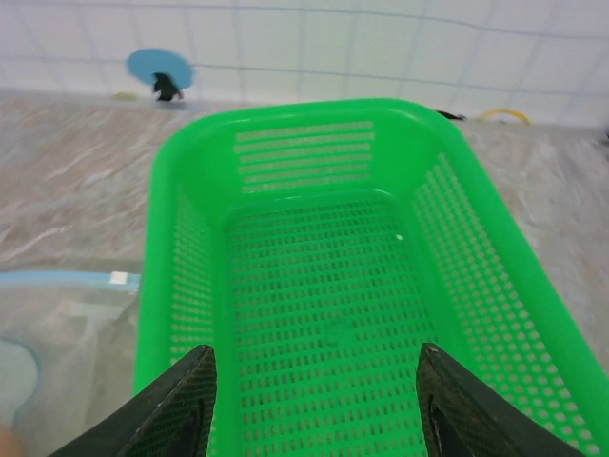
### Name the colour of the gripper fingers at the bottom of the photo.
Black

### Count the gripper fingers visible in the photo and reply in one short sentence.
There are two gripper fingers visible.

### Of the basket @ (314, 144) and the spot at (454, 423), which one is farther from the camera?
The basket @ (314, 144).

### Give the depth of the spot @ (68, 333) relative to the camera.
317 millimetres.

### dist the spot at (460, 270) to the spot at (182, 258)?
225 millimetres.

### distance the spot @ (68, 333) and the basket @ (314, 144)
277 millimetres.

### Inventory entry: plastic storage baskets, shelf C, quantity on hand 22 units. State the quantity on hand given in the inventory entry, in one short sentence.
The quantity on hand is 22 units.

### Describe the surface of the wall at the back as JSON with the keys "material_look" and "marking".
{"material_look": "white tiles", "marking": "thin grid lines"}

